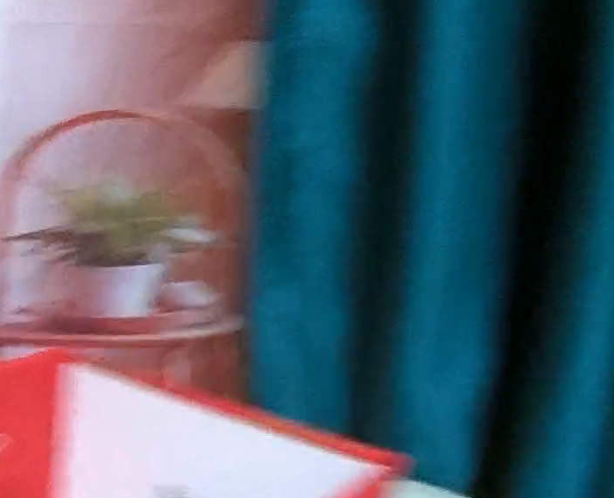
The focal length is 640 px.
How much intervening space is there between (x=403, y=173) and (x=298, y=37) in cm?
14.2

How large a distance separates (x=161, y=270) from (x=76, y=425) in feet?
2.350

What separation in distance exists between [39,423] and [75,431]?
0.91 inches

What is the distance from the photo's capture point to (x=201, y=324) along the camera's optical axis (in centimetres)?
111.5

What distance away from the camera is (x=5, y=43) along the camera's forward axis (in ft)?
3.040

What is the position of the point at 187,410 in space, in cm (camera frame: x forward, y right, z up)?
(32.6, -6.2, -8.2)

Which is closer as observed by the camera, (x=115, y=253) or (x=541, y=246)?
(x=541, y=246)

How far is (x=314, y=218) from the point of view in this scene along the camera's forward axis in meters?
0.544

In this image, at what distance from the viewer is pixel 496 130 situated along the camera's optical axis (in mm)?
471

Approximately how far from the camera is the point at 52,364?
372 mm

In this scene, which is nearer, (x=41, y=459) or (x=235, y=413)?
(x=235, y=413)

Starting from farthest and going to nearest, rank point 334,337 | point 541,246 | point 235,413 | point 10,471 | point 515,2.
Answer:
point 334,337 → point 541,246 → point 515,2 → point 10,471 → point 235,413

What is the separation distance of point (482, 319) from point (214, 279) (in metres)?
0.682

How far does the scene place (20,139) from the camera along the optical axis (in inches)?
37.79

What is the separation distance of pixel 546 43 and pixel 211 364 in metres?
0.831

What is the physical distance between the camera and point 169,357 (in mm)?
1097

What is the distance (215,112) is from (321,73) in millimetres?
591

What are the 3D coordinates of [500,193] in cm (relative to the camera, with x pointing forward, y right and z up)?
(48.2, 14.5, 4.5)

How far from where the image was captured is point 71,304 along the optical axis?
1027mm

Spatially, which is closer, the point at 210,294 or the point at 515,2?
the point at 515,2

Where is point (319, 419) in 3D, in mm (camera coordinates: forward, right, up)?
(595, 11, -158)

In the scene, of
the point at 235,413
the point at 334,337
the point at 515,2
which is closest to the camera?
the point at 235,413

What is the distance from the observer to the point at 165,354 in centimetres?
109.2
